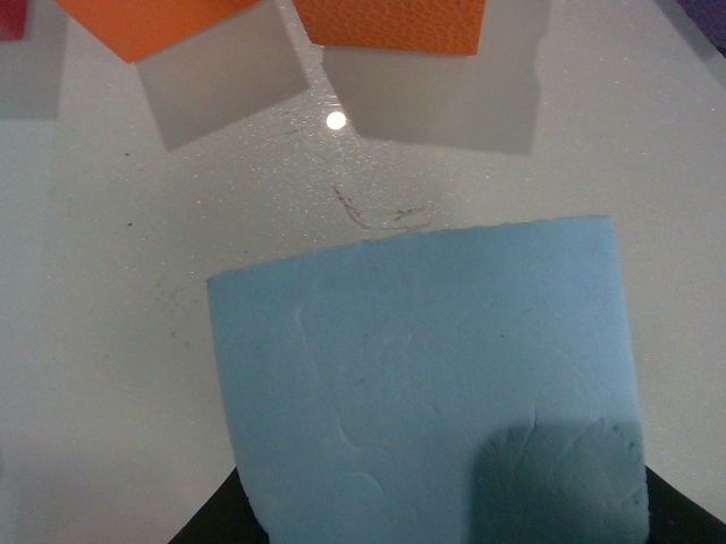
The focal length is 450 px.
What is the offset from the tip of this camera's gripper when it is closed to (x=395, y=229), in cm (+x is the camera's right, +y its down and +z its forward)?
(0.3, -3.9, 5.6)

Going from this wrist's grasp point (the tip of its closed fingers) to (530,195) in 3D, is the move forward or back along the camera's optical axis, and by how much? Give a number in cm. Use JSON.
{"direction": "forward", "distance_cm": 5.0}

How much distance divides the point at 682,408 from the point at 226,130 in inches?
7.13

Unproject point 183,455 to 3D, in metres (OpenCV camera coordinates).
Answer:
(-0.064, 0.063, 0.159)

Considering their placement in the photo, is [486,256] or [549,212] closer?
[486,256]

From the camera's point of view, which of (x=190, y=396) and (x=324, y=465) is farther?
(x=190, y=396)

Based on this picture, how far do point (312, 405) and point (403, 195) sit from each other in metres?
0.108

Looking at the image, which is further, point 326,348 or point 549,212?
point 549,212

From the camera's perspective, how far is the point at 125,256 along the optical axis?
6.72 inches

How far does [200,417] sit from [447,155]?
0.127 m

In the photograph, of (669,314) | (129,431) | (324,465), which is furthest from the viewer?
(129,431)

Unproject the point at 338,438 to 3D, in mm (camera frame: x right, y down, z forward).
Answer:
(-3, 22, 60)

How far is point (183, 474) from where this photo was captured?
158mm

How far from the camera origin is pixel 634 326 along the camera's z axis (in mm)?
143

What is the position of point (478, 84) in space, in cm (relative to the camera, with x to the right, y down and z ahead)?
(4.0, -6.7, 15.7)

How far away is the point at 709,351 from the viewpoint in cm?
13.9

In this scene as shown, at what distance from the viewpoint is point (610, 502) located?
58 millimetres

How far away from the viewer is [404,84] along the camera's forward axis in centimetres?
16.0

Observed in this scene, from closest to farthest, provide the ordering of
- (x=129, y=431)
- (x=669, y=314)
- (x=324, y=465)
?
(x=324, y=465) → (x=669, y=314) → (x=129, y=431)

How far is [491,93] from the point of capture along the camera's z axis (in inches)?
6.13

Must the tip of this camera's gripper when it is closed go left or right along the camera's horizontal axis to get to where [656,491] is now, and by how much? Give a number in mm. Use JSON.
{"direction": "right", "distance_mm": 35}

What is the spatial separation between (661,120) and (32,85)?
239 mm

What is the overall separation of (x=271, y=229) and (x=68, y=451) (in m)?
0.111

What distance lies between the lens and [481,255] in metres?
0.061

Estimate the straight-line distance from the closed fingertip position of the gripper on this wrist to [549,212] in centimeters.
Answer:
8.5

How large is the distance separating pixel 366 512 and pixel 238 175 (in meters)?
0.136

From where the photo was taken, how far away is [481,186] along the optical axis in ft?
0.503
